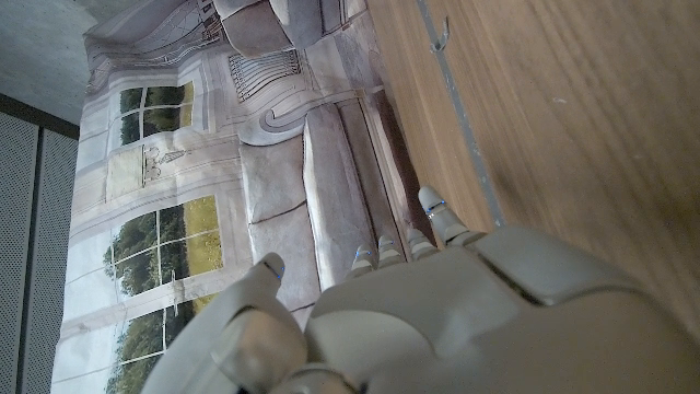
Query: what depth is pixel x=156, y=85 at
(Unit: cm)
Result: The camera sees pixel x=156, y=85 at a depth of 67.6 centimeters.
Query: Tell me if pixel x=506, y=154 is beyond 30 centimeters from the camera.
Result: no
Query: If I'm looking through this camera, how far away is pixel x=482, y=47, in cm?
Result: Relative to the camera, pixel x=482, y=47 sits at a depth of 17.6 centimeters.
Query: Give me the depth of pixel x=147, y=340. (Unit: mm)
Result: Seen from the camera, pixel x=147, y=340 lies at a depth of 475 millimeters.
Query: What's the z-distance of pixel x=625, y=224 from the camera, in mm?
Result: Along the camera's viewing axis, pixel x=625, y=224 is 106 millimeters out.
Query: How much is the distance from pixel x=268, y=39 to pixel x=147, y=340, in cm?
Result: Going straight from pixel x=268, y=39 to pixel x=147, y=340 covers 71.3 centimeters.
